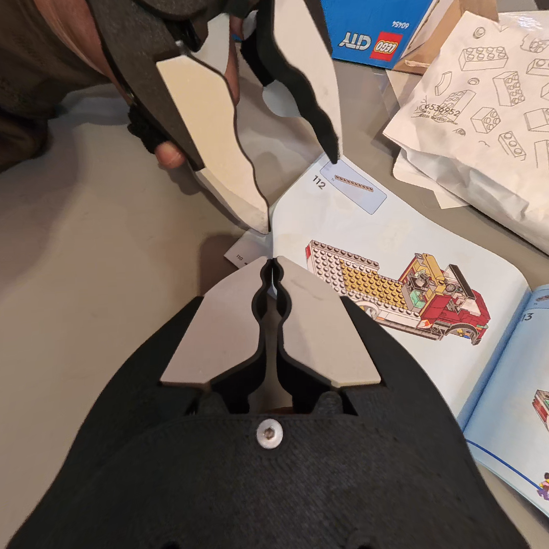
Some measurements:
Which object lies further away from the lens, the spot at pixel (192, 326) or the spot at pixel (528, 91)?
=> spot at pixel (528, 91)
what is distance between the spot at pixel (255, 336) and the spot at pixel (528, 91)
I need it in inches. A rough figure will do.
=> 10
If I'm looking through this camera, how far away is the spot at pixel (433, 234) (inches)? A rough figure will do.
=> 7
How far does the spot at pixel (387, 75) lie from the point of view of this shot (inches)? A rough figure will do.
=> 9
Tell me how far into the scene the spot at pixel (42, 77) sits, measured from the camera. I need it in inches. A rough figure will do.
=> 5
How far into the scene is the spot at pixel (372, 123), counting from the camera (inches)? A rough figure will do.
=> 8
